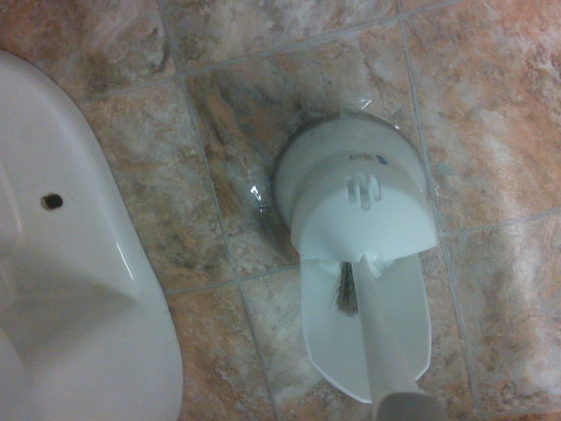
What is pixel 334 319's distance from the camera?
36.5 centimetres

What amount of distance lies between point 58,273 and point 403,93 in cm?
36.2

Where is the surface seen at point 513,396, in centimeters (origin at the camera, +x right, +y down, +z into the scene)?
(24.0, 19.9, 55.6)

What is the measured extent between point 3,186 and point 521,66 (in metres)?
0.474

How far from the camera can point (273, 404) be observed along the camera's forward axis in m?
0.581

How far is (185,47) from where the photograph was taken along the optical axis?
1.547 feet

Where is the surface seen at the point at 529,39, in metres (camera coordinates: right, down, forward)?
(0.208, -0.140, 0.451)

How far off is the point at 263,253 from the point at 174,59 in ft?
0.658

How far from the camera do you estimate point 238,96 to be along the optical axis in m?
0.482

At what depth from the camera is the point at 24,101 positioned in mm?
475

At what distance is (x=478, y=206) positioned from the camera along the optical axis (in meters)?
0.498

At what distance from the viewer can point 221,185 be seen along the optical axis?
1.667ft

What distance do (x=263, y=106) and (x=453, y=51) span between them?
0.170 m

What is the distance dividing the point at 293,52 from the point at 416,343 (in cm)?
26.4

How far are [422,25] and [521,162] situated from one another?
151 mm

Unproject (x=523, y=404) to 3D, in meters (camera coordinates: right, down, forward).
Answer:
(0.252, 0.208, 0.558)

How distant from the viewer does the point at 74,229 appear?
1.663 ft

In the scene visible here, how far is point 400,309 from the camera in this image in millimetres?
376
